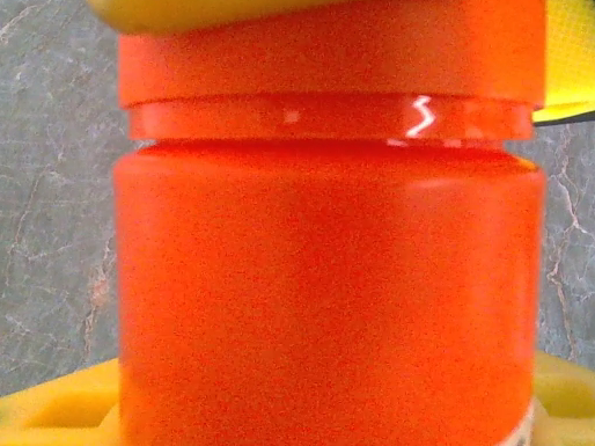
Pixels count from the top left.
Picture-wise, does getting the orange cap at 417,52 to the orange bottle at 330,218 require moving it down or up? down
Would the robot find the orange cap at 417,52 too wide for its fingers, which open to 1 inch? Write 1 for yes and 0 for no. 0
